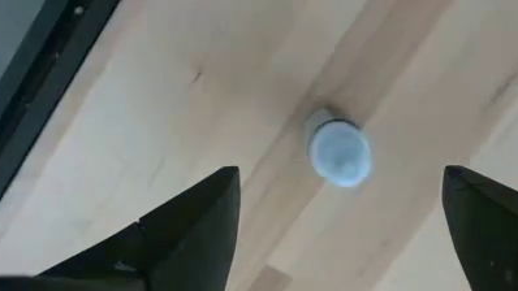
Input: would the small bottle be more than 4 cm across
Write 1 for yes and 0 for no.
Output: 0
